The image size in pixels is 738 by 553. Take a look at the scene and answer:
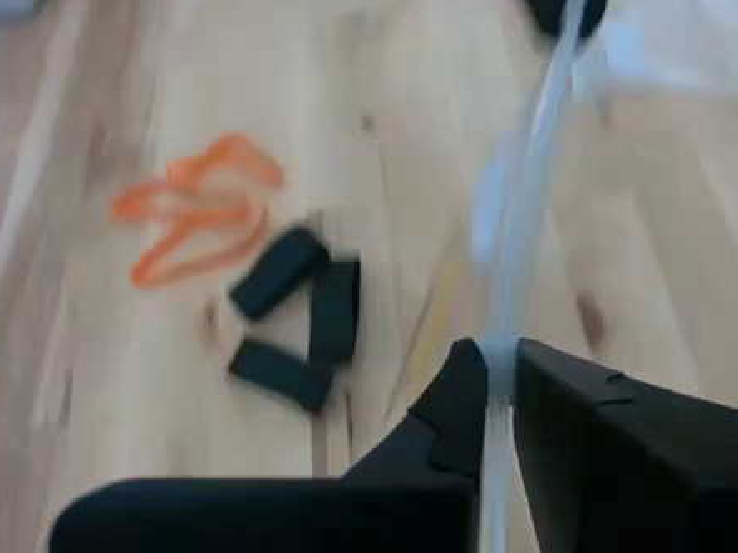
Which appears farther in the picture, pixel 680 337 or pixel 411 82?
pixel 411 82

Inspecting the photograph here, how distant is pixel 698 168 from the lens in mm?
272

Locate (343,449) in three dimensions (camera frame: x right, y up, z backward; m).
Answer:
(-0.011, -0.076, -0.242)

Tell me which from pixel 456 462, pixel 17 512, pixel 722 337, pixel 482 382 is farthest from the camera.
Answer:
pixel 17 512

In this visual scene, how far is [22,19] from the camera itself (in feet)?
1.38

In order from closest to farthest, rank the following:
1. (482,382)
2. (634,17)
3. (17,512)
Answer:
(482,382)
(17,512)
(634,17)

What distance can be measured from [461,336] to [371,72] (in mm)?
185

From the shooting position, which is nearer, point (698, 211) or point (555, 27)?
point (555, 27)

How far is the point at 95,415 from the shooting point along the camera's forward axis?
0.27m

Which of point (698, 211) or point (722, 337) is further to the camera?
point (698, 211)

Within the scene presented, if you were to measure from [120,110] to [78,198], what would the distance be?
0.07 m

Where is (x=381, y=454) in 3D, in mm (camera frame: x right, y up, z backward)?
(2, -21, -64)

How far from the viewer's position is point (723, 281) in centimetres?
24.3

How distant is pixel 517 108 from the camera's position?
310 millimetres

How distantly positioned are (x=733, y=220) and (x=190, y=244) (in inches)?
11.31

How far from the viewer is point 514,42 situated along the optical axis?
1.097 ft

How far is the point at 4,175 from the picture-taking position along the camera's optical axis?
35.1 cm

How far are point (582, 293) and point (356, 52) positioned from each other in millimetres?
214

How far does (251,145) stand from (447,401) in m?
0.28

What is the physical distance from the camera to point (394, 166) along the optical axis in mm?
306

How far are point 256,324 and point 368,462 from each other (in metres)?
0.22

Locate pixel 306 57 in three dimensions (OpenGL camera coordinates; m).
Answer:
(-0.040, 0.143, -0.357)

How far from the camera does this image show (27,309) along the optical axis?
0.995ft
